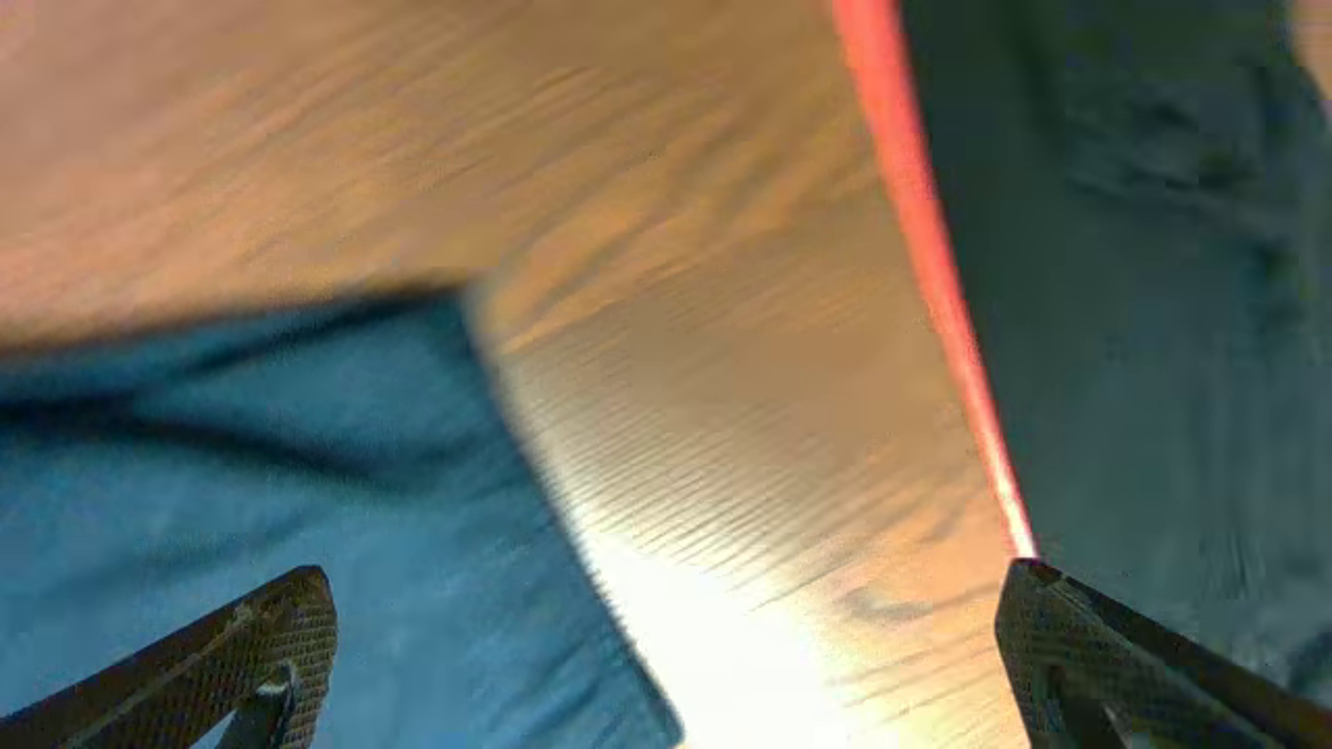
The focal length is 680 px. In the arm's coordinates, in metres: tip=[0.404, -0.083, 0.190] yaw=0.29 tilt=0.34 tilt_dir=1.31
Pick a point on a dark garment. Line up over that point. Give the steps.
Dark garment: pixel (1126, 248)
Where the gripper would land: (575, 389)
Error right in the picture ≈ 0.260 m
Error up in the picture ≈ 0.062 m
Picture right, in the arm's axes = (cos(yaw), sin(yaw)) = (cos(0.29), sin(0.29)) = (0.958, 0.286)
Picture up, in the arm's axes = (-sin(yaw), cos(yaw)) = (-0.286, 0.958)
Move = error right × picture right + error up × picture up = 0.260 × (0.958, 0.286) + 0.062 × (-0.286, 0.958) = (0.231, 0.134) m
New position = tip + move = (0.404, -0.083) + (0.231, 0.134) = (0.635, 0.051) m
Length of the move = √(0.231² + 0.134²) = 0.267 m
Lined up to begin with (within 0.02 m)? 0.267 ≥ 0.02, so no
